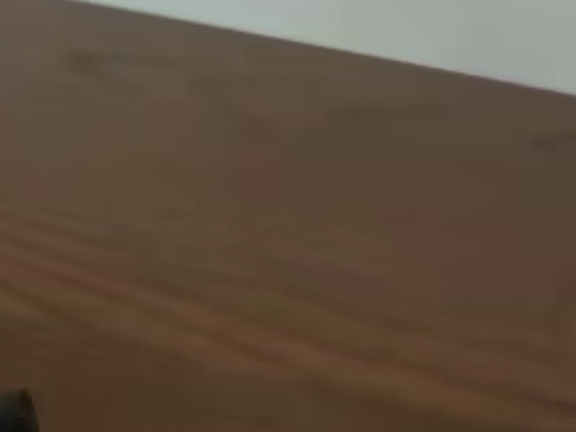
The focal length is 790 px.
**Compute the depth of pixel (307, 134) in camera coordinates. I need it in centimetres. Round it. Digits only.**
52

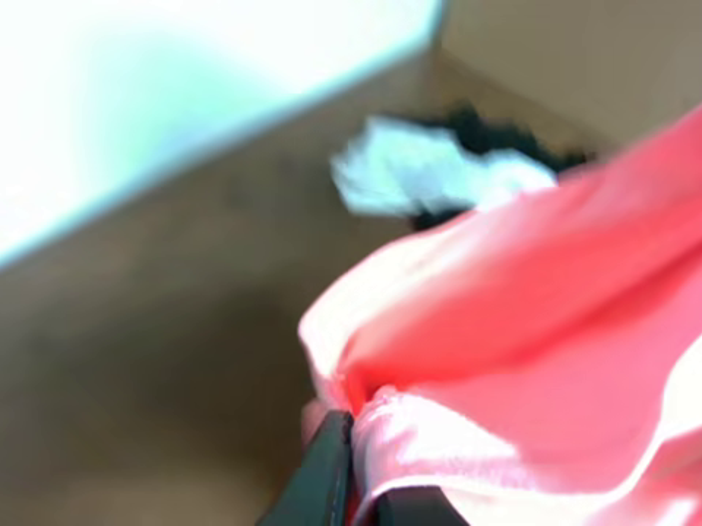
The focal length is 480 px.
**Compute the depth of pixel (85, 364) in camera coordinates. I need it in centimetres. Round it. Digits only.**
40

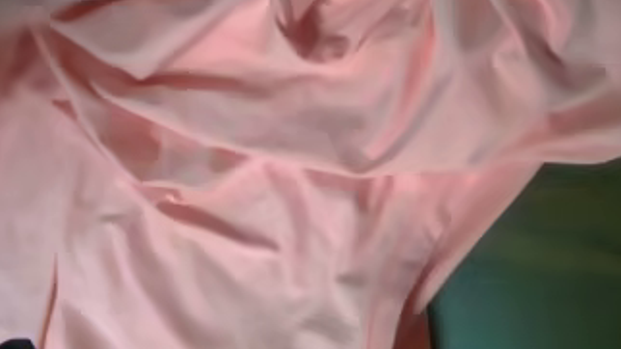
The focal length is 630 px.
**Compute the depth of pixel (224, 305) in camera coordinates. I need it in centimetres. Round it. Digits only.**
36

